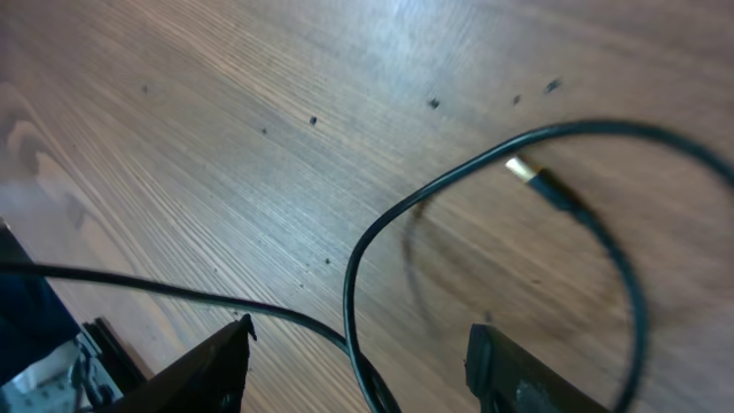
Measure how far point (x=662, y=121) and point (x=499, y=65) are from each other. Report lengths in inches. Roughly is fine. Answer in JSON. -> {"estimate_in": 3}
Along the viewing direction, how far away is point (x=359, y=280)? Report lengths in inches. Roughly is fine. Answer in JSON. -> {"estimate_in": 9}
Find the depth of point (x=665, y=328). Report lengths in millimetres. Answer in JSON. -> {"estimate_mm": 155}
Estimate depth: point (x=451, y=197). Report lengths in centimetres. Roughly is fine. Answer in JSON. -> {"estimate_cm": 19}
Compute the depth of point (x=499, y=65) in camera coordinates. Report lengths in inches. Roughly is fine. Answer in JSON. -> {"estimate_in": 7}
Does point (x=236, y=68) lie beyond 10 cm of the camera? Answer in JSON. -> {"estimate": true}
